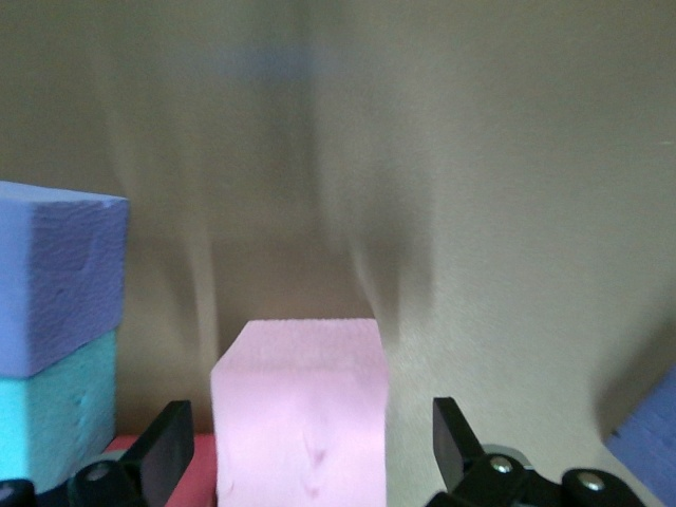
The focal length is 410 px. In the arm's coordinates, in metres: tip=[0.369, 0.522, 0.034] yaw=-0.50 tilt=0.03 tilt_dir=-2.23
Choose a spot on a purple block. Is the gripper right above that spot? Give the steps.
Purple block: at (58, 276)
Where the gripper would land: (313, 403)
Gap right in the picture ≈ -0.088 m
Gap up in the picture ≈ 0.056 m
Picture right, in the arm's axes = (cos(yaw), sin(yaw)) = (cos(-0.50), sin(-0.50)) = (0.878, -0.479)
Picture up, in the arm's axes = (-sin(yaw), cos(yaw)) = (0.479, 0.878)
Move = gap right × picture right + gap up × picture up = -0.088 × (0.878, -0.479) + 0.056 × (0.479, 0.878) = (-0.050, 0.091) m
Target = tip + move = (0.369, 0.522) + (-0.050, 0.091) = (0.319, 0.613) m
Length of the move = √((-0.050)² + 0.091²) = 0.104 m
Lined up (within 0.02 m)? 0.104 ≥ 0.02, so no
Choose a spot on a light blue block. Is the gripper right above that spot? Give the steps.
Light blue block: at (58, 423)
Where the gripper would land: (313, 403)
Gap right in the picture ≈ -0.095 m
Gap up in the picture ≈ -0.001 m
Picture right, in the arm's axes = (cos(yaw), sin(yaw)) = (cos(-0.50), sin(-0.50)) = (0.878, -0.479)
Picture up, in the arm's axes = (-sin(yaw), cos(yaw)) = (0.479, 0.878)
Move = gap right × picture right + gap up × picture up = -0.095 × (0.878, -0.479) + (-0.001) × (0.479, 0.878) = (-0.084, 0.045) m
Target = tip + move = (0.369, 0.522) + (-0.084, 0.045) = (0.285, 0.567) m
Length of the move = √((-0.084)² + 0.045²) = 0.095 m
Lined up (within 0.02 m)? 0.095 ≥ 0.02, so no
